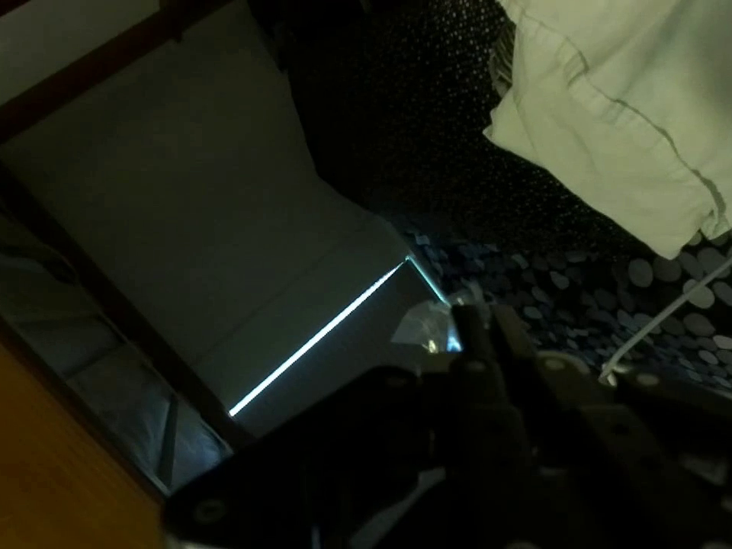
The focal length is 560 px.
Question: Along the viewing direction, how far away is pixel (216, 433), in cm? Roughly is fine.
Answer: 122 centimeters

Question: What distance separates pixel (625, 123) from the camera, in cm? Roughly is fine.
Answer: 33 centimeters

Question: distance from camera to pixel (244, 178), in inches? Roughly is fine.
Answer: 52 inches

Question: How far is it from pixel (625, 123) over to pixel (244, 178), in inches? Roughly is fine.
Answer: 42 inches

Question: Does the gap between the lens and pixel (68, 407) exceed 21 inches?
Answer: no

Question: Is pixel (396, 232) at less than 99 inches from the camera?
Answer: yes

